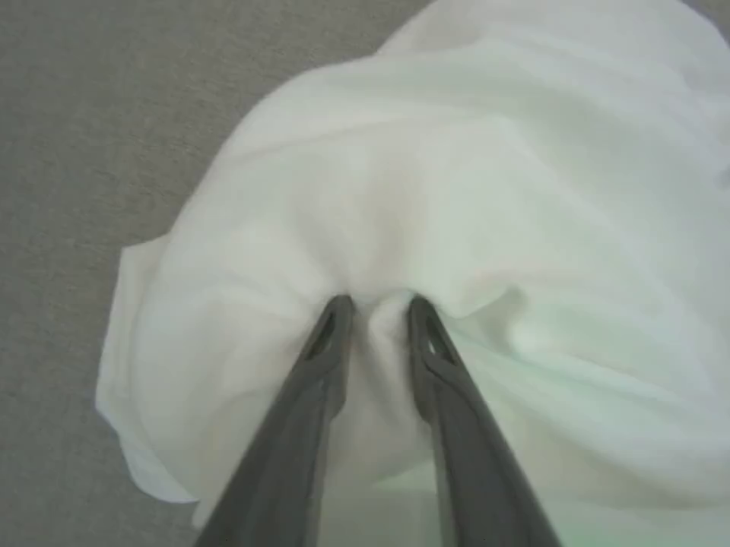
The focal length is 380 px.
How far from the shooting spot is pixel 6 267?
144 mm

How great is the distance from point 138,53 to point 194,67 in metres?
0.027

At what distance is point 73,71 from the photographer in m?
0.157

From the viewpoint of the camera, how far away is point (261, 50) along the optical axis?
158mm

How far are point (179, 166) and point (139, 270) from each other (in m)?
0.051

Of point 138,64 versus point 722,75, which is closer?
point 722,75

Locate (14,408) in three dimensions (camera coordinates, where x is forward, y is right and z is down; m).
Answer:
(0.136, -0.133, 0.051)

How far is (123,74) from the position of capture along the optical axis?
157mm

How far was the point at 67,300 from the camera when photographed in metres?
0.141

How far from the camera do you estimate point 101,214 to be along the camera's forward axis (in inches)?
5.74

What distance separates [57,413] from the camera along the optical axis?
13.5 cm

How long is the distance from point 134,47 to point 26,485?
0.182 metres

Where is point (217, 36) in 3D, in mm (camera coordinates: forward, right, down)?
(160, -65, -103)

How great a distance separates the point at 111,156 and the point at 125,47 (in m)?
0.052

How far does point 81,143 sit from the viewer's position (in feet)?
0.496

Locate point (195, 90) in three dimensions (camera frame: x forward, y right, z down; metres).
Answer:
(0.155, -0.071, -0.077)

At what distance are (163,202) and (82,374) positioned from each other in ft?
0.235

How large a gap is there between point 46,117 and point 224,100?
0.256 ft

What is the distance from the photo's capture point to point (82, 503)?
0.430ft

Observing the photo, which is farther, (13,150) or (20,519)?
(13,150)
